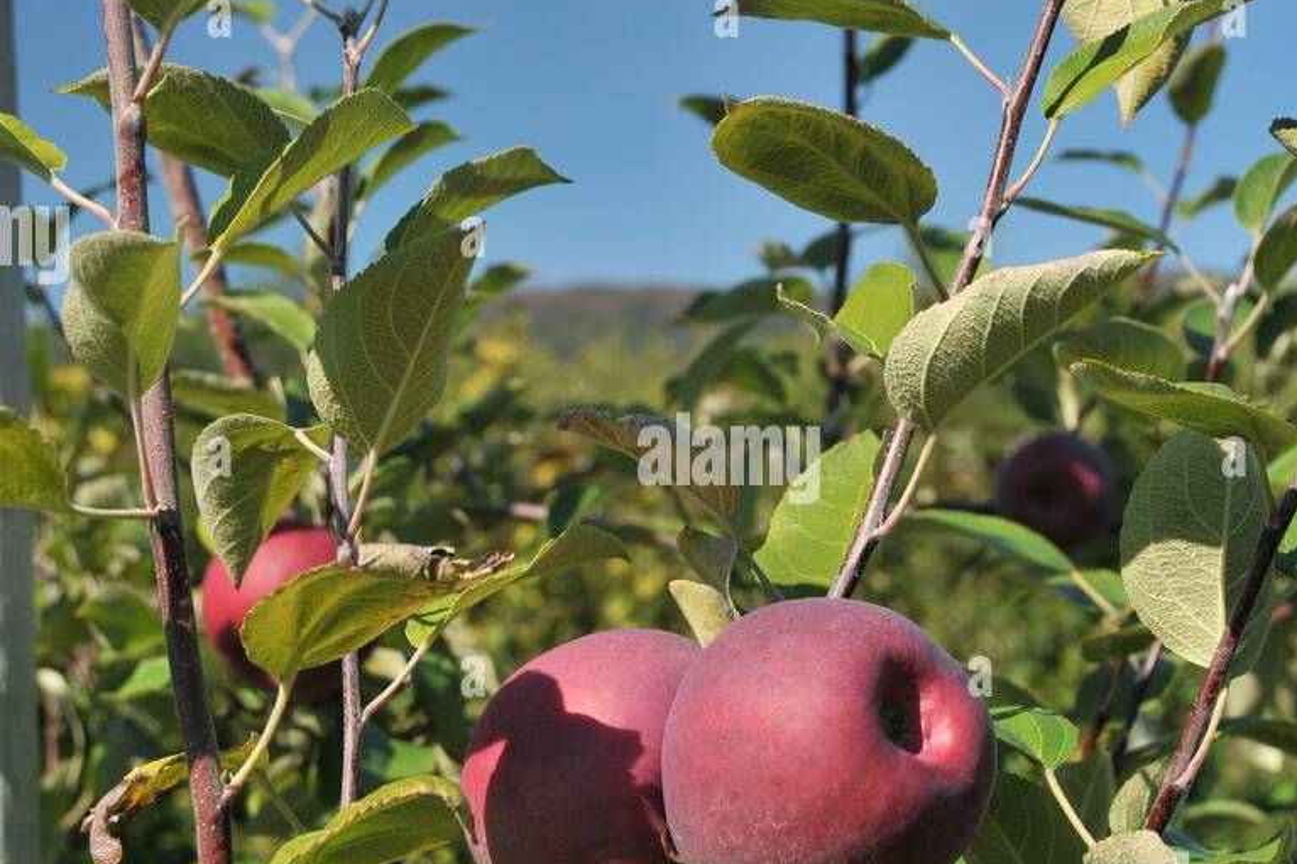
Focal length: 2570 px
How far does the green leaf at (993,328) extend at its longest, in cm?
7.2cm
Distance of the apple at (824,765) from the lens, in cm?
60.4cm
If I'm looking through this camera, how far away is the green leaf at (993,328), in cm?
61.7cm
